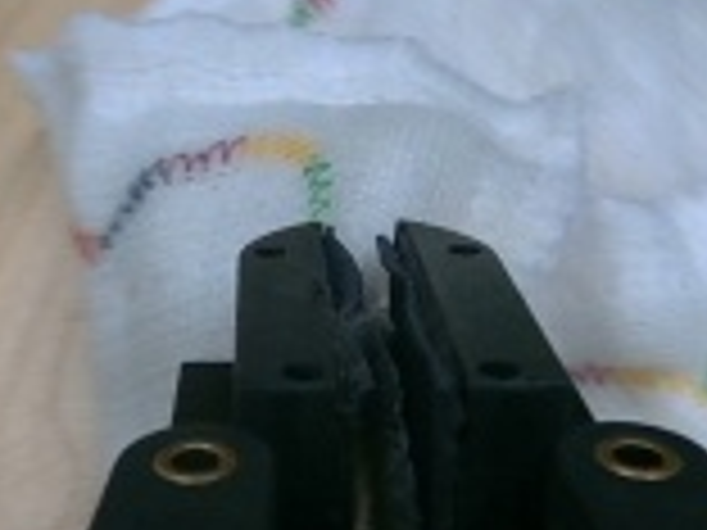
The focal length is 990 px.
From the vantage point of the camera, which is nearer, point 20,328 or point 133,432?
point 133,432

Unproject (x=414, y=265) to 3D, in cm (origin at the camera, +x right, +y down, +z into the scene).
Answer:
(0.6, 0.0, 10.6)

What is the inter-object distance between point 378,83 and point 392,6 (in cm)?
2.8

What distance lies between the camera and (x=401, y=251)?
0.378 feet

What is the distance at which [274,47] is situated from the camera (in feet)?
0.534

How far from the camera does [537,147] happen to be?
160 millimetres

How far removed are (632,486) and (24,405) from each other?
0.356 ft

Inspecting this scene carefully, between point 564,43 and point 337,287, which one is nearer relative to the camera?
point 337,287

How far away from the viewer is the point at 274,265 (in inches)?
4.16

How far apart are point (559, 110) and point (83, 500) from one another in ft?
0.322

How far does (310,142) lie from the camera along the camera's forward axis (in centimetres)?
14.7

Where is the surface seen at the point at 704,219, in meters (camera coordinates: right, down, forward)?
(0.052, -0.007, 0.151)

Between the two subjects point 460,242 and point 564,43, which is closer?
point 460,242

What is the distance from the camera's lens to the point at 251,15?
0.185 m

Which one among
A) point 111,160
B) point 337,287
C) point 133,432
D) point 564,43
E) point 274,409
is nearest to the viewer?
point 274,409

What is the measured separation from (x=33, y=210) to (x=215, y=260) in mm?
49

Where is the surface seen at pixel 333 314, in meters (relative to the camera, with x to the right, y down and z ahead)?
(-0.002, 0.005, 0.095)

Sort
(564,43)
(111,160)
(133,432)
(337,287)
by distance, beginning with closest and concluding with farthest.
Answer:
(337,287), (133,432), (111,160), (564,43)

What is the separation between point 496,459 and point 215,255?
0.068 meters

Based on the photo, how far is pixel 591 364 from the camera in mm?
139

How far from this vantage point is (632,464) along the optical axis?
0.078 m

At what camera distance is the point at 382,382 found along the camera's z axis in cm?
10.4

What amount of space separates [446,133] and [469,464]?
76 mm
